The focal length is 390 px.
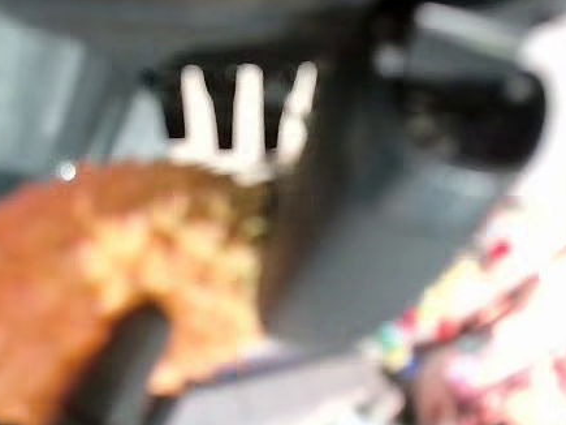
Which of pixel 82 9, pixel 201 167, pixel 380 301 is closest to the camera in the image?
pixel 82 9

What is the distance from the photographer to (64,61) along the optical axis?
10.43 inches

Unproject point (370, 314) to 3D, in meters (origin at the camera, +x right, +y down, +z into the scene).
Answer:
(0.022, 0.025, 0.102)

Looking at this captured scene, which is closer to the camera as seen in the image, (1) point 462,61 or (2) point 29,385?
(1) point 462,61

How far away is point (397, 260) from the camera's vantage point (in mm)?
79

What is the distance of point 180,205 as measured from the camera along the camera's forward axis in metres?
0.115

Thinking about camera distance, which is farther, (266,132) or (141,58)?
(266,132)

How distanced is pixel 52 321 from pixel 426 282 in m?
0.099

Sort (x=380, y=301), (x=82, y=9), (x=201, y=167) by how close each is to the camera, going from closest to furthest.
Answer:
1. (x=82, y=9)
2. (x=380, y=301)
3. (x=201, y=167)

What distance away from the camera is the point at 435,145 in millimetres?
55

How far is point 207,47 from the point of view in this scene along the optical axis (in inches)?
2.71

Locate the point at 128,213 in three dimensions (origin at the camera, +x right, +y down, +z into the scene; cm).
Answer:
(-4.5, 0.0, 11.1)

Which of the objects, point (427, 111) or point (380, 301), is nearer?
point (427, 111)

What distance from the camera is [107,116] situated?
307 mm

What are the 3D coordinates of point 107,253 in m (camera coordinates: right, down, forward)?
(-0.050, 0.012, 0.109)

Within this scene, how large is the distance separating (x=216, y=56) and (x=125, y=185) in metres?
0.059

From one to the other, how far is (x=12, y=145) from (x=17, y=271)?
0.240 meters

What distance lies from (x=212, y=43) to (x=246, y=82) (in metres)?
0.059

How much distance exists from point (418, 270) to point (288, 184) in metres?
0.033

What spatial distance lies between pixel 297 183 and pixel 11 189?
336 millimetres

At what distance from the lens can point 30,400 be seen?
0.367ft

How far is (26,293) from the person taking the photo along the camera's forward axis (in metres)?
0.108

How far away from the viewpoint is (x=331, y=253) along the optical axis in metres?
0.082
